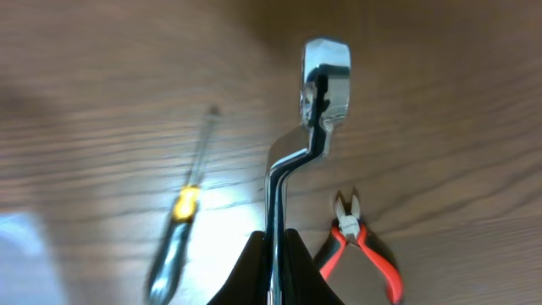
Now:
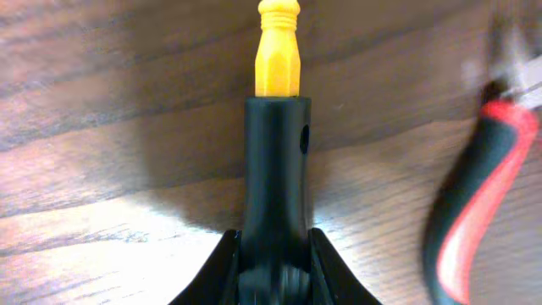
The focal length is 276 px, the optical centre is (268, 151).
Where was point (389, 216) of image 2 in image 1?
hidden
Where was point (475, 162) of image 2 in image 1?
[328, 251]
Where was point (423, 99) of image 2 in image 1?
[307, 220]
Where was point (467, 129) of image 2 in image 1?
[328, 235]
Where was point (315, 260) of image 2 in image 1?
on the gripper
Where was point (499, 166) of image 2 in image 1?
[335, 255]
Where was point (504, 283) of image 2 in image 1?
out of view
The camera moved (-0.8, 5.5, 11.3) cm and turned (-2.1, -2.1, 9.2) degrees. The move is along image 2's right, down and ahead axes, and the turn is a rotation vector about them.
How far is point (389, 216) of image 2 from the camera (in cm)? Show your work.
Match in image 1: hidden, so can't triangulate
Estimated depth ≈ 10.4 cm
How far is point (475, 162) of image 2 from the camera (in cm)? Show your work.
Match in image 1: (328, 251)
Lens distortion: small
With the camera's turn undone = (328, 251) rotated by (2.1, 2.1, -9.2) degrees = (352, 229)
Disparity in x = 352 - 475 = -123 px
Pixels from centre = 352 - 268 = 84 px
Depth = (focal length · move right - pixels from centre · move ahead) / disparity = (276 · (-0.8) - 84 · 11.3) / (-123) = (-220.8 - 949.2) / (-123) = -1170 / (-123) = 9.5 cm
